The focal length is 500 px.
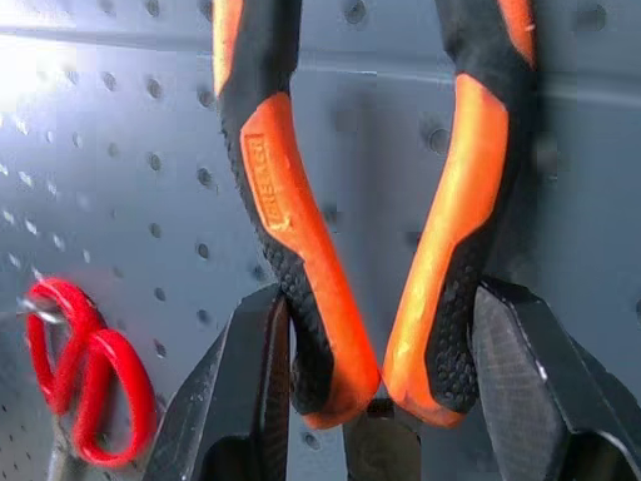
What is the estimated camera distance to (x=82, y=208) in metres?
0.191

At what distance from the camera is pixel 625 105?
0.279ft

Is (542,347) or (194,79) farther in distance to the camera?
(194,79)

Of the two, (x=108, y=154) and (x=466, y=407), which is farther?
(x=108, y=154)

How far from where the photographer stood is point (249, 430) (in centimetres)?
6.1

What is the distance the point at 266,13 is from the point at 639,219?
0.077 meters

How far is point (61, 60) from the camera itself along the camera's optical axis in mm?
175

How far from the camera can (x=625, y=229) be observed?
0.092 m

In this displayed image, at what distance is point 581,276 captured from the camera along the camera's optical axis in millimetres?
98

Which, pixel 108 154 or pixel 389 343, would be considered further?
pixel 108 154

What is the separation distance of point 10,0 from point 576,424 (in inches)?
8.85

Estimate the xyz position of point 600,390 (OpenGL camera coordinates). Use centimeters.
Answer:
(3.7, -2.0, -6.4)

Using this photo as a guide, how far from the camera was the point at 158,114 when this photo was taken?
15.1 cm

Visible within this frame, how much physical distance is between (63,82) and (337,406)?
158 mm

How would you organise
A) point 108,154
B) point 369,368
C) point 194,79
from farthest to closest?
point 108,154
point 194,79
point 369,368

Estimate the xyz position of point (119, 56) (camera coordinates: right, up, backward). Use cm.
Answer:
(-6.3, 5.8, -15.6)

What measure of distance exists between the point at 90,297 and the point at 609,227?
190 millimetres

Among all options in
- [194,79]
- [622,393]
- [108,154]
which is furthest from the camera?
[108,154]

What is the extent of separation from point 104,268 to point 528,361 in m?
0.169

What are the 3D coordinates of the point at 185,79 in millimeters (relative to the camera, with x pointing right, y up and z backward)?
(-38, 46, -141)

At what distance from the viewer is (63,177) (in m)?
0.193

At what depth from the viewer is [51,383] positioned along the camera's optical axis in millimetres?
229

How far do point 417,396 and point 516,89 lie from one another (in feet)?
0.180
